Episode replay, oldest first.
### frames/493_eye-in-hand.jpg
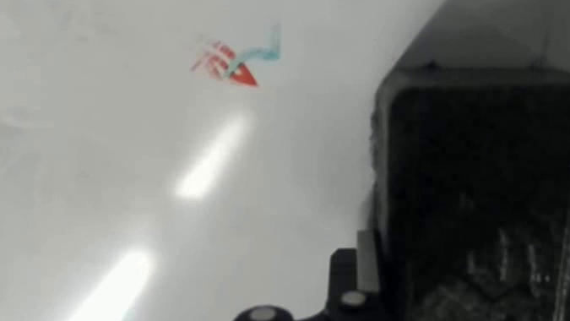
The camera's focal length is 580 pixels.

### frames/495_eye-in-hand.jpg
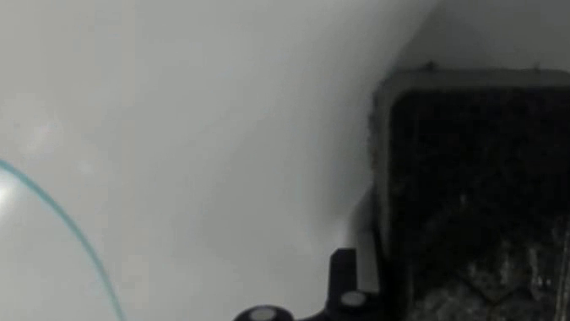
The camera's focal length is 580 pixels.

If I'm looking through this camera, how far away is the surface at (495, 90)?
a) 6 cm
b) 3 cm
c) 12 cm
c) 12 cm

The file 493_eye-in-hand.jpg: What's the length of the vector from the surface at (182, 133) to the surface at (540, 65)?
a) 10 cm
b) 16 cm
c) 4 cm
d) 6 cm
a) 10 cm

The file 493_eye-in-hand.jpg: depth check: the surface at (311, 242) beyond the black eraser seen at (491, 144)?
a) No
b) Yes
b) Yes

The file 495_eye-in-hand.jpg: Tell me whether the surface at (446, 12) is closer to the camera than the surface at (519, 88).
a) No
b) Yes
a) No

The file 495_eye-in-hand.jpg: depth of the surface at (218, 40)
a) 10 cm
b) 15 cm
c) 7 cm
b) 15 cm

